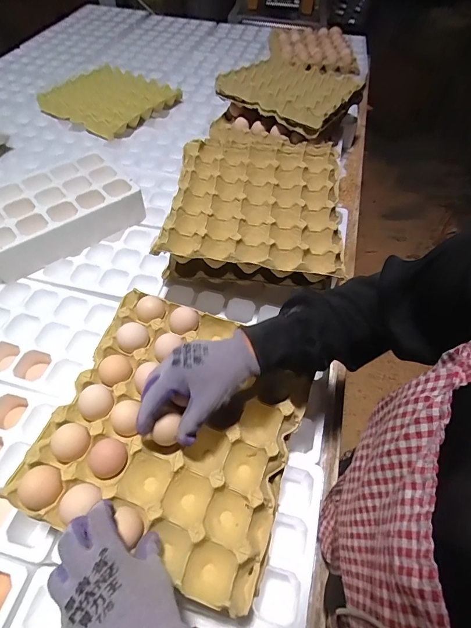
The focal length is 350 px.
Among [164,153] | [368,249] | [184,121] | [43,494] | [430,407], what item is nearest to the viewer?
[430,407]

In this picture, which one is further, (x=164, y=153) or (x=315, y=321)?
(x=164, y=153)

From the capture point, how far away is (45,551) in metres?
0.410

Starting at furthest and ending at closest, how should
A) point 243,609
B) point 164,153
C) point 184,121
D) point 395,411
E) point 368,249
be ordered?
point 368,249, point 184,121, point 164,153, point 243,609, point 395,411

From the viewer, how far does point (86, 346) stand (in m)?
0.567

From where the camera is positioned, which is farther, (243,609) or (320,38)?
(320,38)

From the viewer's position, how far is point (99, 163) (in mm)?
741

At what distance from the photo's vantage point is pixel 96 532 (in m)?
0.288

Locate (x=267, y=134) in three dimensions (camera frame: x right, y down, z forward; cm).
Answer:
(8.3, -47.0, 91.0)

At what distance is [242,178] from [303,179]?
0.362 ft

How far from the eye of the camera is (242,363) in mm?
350

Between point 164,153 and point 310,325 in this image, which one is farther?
point 164,153

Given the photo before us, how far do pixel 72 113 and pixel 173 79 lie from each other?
47.1cm

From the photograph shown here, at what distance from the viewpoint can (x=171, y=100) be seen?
1.096 m

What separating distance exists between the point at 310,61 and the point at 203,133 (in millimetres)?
698

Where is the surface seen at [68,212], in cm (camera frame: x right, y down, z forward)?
(-31.2, -19.0, 65.1)

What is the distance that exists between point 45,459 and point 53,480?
25 millimetres

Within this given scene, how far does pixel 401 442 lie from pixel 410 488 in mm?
36

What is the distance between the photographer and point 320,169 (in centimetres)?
65.1

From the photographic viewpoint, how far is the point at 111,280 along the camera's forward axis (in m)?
0.650

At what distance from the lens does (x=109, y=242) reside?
711 millimetres

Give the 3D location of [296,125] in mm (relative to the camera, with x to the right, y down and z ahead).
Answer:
(150, -458, 847)

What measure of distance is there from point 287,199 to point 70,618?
58.4 cm
